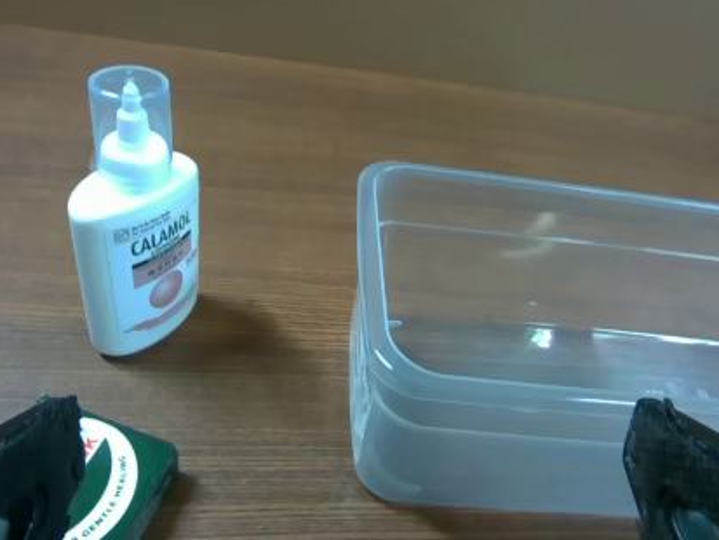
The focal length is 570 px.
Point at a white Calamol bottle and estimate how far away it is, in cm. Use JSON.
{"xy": [134, 201], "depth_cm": 22.9}
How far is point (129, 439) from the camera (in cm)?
22.2
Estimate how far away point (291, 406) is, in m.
0.28
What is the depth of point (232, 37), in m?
0.57
